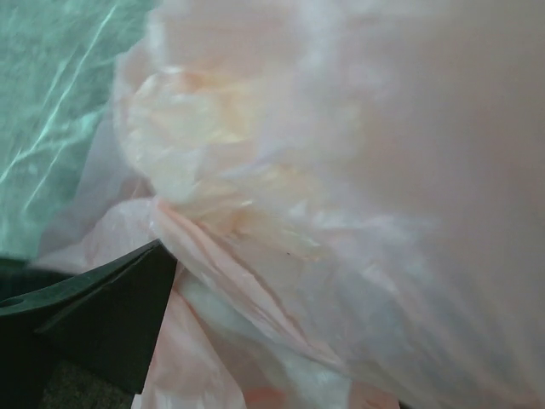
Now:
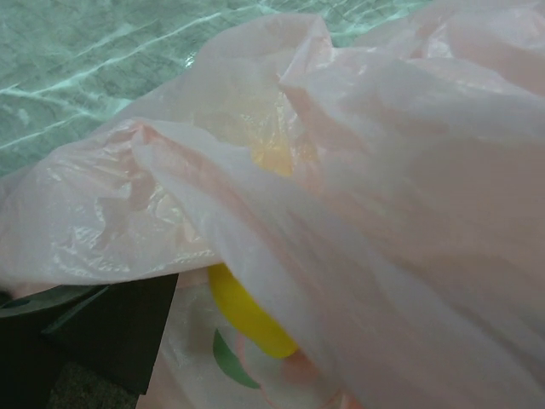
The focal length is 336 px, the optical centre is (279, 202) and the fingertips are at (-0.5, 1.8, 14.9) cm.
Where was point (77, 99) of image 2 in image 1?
[57, 135]
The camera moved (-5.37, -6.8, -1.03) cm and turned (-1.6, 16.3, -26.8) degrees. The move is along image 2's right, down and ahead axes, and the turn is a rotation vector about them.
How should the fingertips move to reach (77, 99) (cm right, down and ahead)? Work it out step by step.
In image 1: (57, 135)
Lens distortion: small
Corrected for the turn = (57, 135) rotated by (1.6, -16.3, 26.8) degrees = (-37, -38)
Shift in y = -38 - 99 = -137 px
Pixels from centre = -38 - 202 = -240 px
Depth = (focal length * move down - pixels from centre * move ahead) / shift = (336 * (-6.8) - (-240) * (-1.03)) / (-137) = (-2284.8 - 247.2) / (-137) = -2532 / (-137) = 18.5 cm
Right of the camera ~ -11.2 cm
Down from the camera ~ -5.8 cm
From the fingertips = (right, down, depth) - fingertips = (-11.2, -5.8, 18.5) - (-0.5, 1.8, 14.9) = (-10.7, -7.6, 3.6) cm
Is that point where the fingertips would close? no
